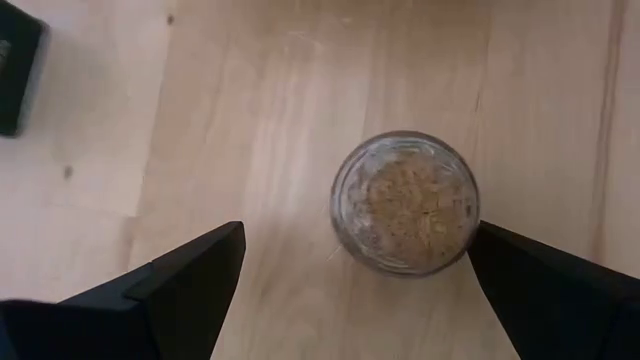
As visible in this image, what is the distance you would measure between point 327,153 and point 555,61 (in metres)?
0.101

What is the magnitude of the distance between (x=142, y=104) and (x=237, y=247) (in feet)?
0.293

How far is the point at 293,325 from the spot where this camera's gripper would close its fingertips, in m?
0.051

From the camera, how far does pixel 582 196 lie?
0.416ft

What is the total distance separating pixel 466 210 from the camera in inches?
2.96

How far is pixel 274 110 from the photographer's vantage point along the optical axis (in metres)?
0.140

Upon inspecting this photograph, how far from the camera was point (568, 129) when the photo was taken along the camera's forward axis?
0.129 metres

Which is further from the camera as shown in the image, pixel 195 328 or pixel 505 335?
pixel 505 335

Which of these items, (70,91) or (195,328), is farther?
(70,91)

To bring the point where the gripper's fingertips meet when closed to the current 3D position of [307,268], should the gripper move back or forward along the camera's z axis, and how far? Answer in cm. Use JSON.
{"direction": "forward", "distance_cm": 2.4}

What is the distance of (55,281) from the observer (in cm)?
14.2

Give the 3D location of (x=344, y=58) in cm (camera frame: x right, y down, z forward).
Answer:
(0.9, -5.4, 13.9)

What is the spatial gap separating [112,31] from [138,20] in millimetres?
13

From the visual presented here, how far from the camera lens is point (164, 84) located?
0.145 m

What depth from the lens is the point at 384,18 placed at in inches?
5.47

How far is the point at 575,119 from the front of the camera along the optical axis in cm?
12.9

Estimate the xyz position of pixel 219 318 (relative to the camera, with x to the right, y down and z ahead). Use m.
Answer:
(-0.029, 0.038, 0.090)

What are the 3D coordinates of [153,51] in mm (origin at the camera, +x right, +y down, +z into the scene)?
(-77, -60, 147)

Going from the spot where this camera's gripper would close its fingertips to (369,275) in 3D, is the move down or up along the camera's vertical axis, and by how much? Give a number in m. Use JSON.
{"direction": "down", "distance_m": 0.018}

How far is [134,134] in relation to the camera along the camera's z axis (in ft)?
0.474

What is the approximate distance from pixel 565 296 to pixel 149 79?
6.58 inches

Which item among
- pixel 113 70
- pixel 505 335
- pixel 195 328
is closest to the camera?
pixel 195 328

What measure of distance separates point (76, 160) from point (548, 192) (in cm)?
20.3

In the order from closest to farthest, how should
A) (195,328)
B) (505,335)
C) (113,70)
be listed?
(195,328) < (505,335) < (113,70)

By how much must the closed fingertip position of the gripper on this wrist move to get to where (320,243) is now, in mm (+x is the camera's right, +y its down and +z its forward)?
(-11, 6, 25)

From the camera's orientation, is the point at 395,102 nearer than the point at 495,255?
No

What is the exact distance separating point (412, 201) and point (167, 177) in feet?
0.366
